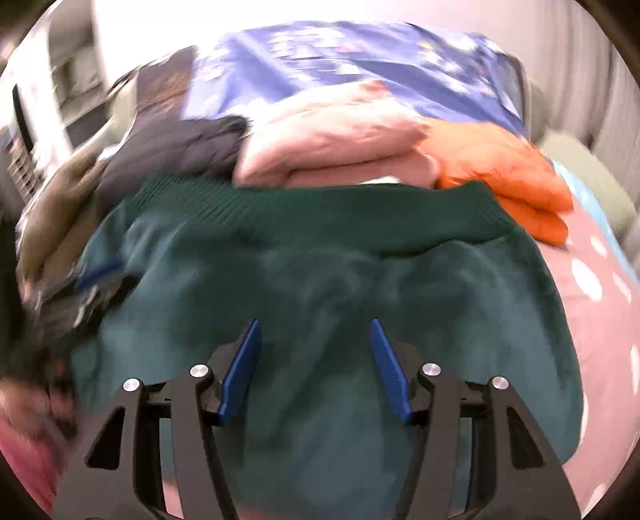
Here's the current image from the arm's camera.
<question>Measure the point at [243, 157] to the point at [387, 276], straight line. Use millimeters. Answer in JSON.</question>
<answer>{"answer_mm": 211}</answer>
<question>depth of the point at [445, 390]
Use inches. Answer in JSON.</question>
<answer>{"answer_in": 2.4}</answer>
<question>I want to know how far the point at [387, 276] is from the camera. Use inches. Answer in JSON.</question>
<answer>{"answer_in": 6.1}</answer>
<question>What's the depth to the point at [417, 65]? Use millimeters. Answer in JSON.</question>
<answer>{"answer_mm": 682}</answer>
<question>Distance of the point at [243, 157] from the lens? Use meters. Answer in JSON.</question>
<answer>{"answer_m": 0.257}</answer>
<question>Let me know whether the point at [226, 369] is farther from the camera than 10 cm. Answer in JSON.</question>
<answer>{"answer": false}</answer>
